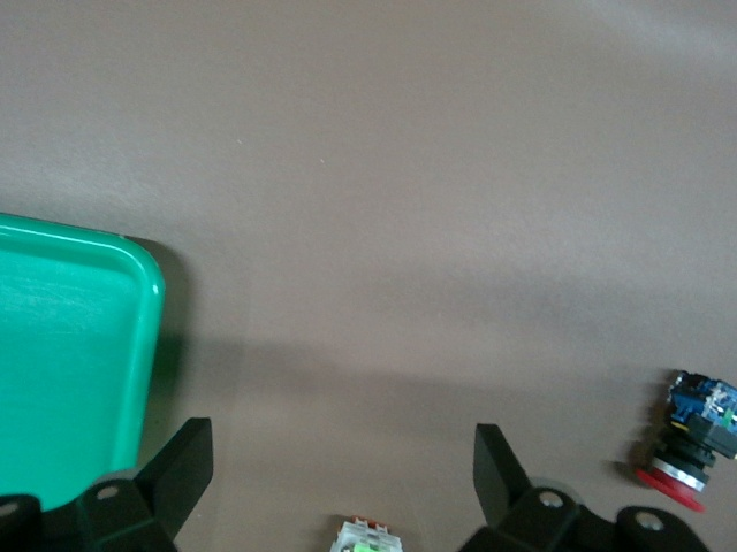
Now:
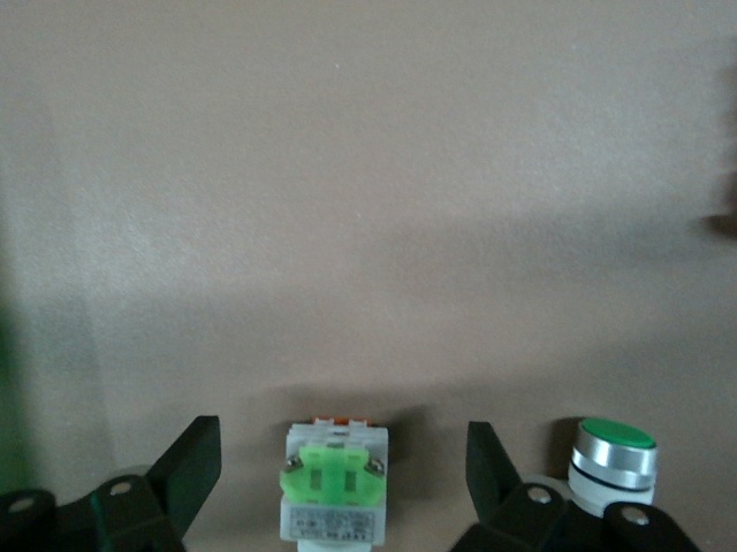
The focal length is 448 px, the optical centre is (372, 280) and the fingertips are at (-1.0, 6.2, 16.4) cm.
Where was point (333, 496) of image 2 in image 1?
out of view
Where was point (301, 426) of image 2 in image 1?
[349, 524]
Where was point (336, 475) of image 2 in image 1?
out of view
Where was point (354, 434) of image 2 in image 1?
[381, 538]
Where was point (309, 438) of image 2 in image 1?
[357, 537]
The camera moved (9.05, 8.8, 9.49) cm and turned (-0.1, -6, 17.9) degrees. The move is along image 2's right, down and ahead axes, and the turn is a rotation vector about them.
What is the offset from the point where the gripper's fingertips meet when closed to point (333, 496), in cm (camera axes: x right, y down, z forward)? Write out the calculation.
Match in image 1: out of view, so can't triangulate
Depth by eye ≈ 15.0 cm
Right of the camera = (x − centre x) × depth ÷ focal length = (333 − 372) × 15.0 ÷ 448 = -1.3 cm
Down from the camera = (y − centre y) × depth ÷ focal length = (496 − 280) × 15.0 ÷ 448 = 7.2 cm
Offset = (right, down, depth) − fingertips = (-1.3, 7.2, 15.0) − (-1.0, 6.2, 16.4) = (-0.3, 1.0, -1.4) cm
Is that point where the fingertips would close? yes
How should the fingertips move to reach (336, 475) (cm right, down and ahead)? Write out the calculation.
Match in image 1: out of view, so can't triangulate
Depth by eye ≈ 15.0 cm
Right of the camera = (x − centre x) × depth ÷ focal length = (336 − 372) × 15.0 ÷ 448 = -1.2 cm
Down from the camera = (y − centre y) × depth ÷ focal length = (475 − 280) × 15.0 ÷ 448 = 6.5 cm
Offset = (right, down, depth) − fingertips = (-1.2, 6.5, 15.0) − (-1.0, 6.2, 16.4) = (-0.2, 0.3, -1.4) cm
Is that point where the fingertips would close? yes
